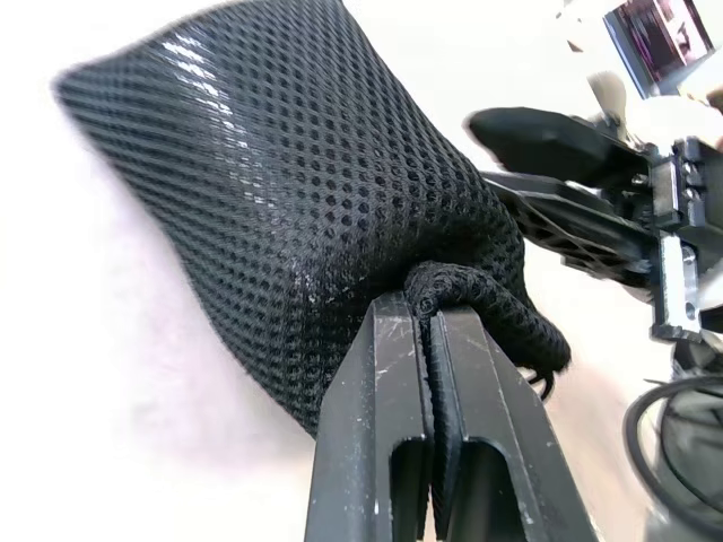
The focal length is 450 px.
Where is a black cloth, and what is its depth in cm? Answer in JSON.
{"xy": [299, 183], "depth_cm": 10.9}
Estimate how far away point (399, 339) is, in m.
0.071
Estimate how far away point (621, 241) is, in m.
0.160
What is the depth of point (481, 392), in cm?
6.3
